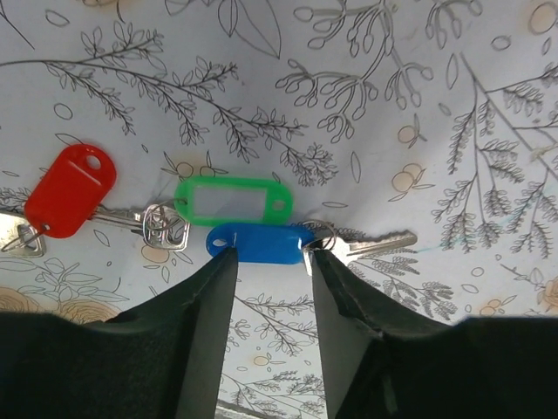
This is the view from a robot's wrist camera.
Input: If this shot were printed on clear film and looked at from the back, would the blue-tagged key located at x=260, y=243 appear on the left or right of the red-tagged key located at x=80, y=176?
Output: left
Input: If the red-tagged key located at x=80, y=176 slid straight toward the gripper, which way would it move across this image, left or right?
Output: right
